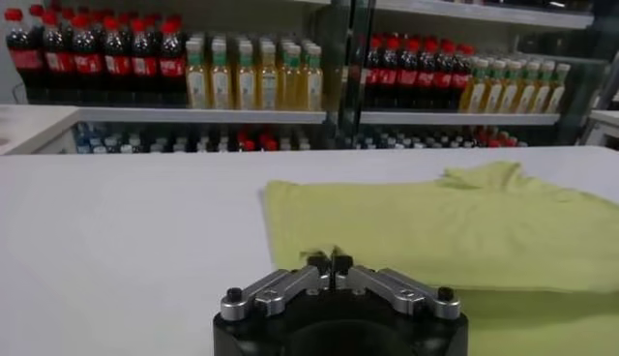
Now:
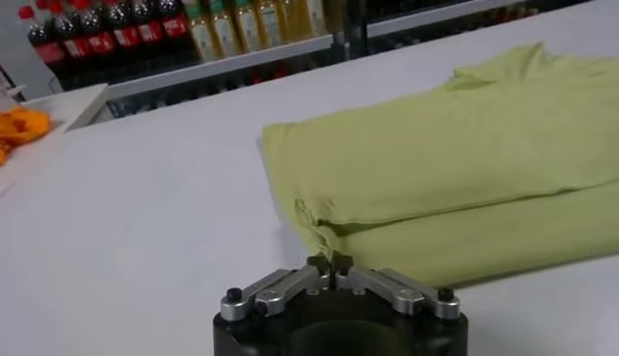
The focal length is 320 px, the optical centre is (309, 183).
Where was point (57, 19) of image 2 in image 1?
[47, 30]
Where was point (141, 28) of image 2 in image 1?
[135, 60]
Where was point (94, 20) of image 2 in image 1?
[87, 41]
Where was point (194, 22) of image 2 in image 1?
[193, 68]
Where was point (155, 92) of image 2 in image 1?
[131, 124]
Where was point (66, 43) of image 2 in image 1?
[47, 54]
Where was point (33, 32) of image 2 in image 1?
[14, 35]
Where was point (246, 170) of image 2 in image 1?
[213, 263]
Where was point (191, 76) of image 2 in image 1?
[175, 119]
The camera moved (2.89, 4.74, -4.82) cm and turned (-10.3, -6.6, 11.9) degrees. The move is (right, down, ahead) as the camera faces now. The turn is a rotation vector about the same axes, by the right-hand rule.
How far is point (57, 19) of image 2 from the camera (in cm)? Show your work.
Match in image 1: (47, 30)
Lens distortion: small
Corrected for the turn = (47, 30) rotated by (10.3, 6.6, -11.9) degrees = (53, 27)
Parallax in y = 27 - 19 = 8 px, too small to triangulate
Depth by eye ≈ 86.3 cm
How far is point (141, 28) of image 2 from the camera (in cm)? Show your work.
Match in image 1: (135, 60)
Lens distortion: small
Corrected for the turn = (135, 60) rotated by (10.3, 6.6, -11.9) degrees = (141, 36)
Parallax in y = 36 - 28 = 8 px, too small to triangulate
Depth by eye ≈ 91.0 cm
